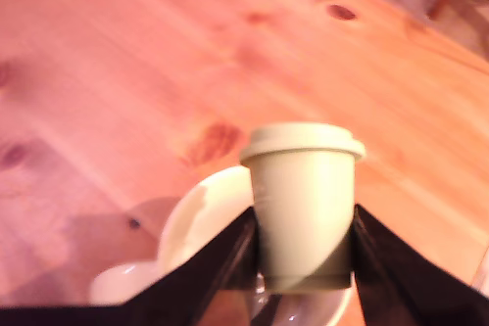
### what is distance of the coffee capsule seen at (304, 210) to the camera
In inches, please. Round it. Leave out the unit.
4

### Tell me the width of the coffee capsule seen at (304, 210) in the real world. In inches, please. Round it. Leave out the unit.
1

